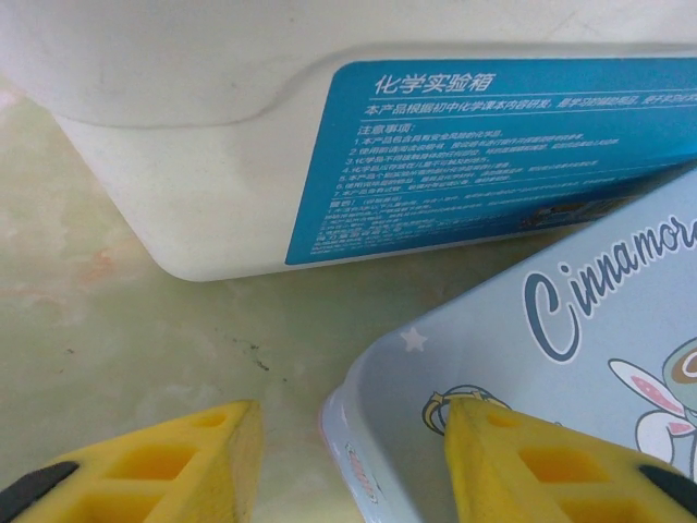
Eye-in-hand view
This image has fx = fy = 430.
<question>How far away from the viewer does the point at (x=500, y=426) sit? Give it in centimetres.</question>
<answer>About 7.7 cm</answer>
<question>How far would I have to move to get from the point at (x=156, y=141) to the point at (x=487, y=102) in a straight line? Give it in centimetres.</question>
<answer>About 6.9 cm</answer>
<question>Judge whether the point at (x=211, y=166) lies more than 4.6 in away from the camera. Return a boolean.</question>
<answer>False</answer>
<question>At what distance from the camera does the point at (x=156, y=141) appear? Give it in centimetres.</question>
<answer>About 7.9 cm</answer>
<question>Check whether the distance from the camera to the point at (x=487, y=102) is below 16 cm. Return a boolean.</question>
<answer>True</answer>
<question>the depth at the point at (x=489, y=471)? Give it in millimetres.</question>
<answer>About 67 mm</answer>
